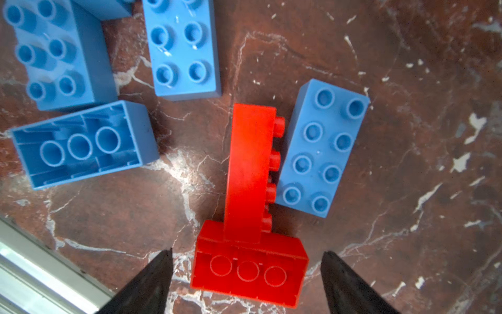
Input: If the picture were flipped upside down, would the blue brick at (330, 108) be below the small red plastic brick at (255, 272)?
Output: yes
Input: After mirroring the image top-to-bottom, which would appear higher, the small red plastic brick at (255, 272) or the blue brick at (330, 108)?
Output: the small red plastic brick
